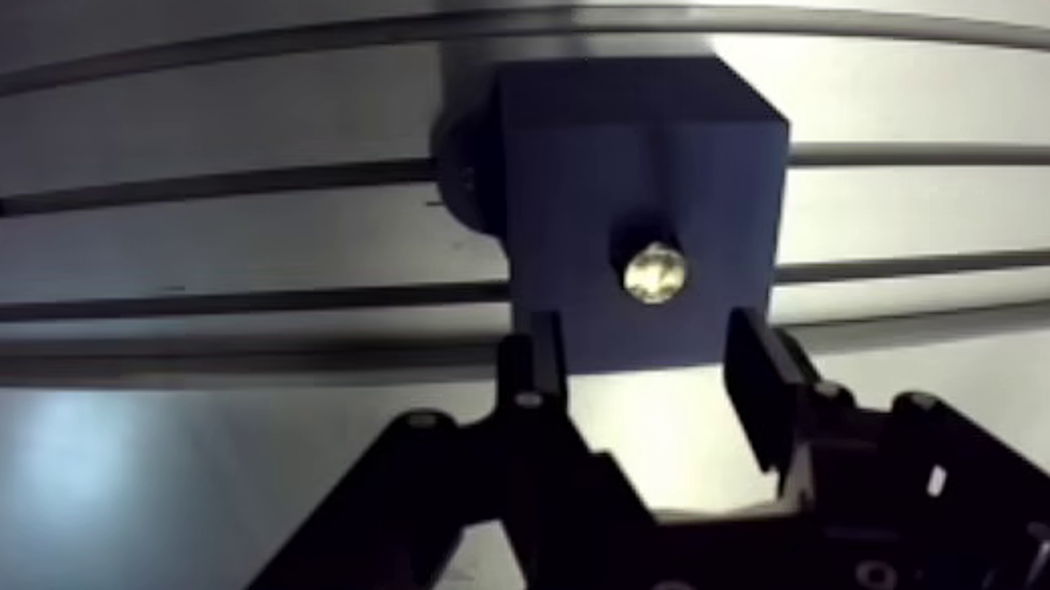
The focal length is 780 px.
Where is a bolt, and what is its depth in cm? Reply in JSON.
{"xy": [652, 270], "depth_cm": 19.7}
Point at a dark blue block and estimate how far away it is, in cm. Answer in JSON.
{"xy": [638, 160], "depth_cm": 19.1}
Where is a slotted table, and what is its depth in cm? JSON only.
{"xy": [226, 97], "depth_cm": 24.9}
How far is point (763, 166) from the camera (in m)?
0.192
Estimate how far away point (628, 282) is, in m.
0.197
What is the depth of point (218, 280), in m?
0.283
